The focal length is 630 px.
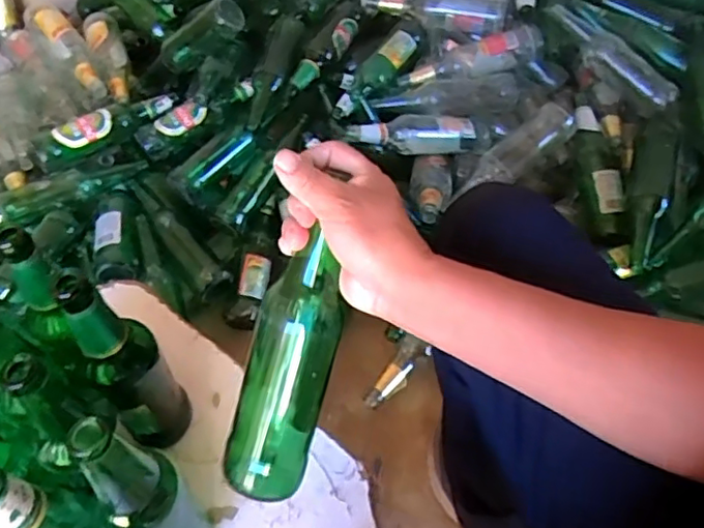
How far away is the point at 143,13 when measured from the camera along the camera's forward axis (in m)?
1.178

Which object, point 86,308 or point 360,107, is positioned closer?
point 86,308

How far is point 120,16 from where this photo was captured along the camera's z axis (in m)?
1.193

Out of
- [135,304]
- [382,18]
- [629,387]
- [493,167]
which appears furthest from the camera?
[382,18]

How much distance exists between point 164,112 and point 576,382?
0.884 m

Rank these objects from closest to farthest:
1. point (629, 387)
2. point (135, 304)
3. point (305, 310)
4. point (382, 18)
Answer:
point (629, 387)
point (305, 310)
point (135, 304)
point (382, 18)

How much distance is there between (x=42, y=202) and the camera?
3.276 feet

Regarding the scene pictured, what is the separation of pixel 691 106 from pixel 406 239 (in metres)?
0.834

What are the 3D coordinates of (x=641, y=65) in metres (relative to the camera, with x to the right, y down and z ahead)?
(0.491, -0.338, 1.067)

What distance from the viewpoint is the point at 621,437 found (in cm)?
42.6

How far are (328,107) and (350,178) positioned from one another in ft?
2.293

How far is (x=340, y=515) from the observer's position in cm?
62.1

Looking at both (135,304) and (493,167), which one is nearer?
(135,304)

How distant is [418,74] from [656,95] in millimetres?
395

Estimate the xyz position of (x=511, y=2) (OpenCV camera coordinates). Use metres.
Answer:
(0.283, -0.464, 1.096)

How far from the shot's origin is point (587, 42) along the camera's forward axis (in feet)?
3.594

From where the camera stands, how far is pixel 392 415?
938 mm

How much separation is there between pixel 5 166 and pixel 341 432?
718 millimetres

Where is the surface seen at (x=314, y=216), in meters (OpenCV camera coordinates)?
(-0.028, -0.035, 0.457)

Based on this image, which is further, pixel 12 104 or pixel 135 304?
pixel 12 104

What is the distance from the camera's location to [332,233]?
0.442m

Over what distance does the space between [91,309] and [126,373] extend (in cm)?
8.6

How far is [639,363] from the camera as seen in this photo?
0.414 m
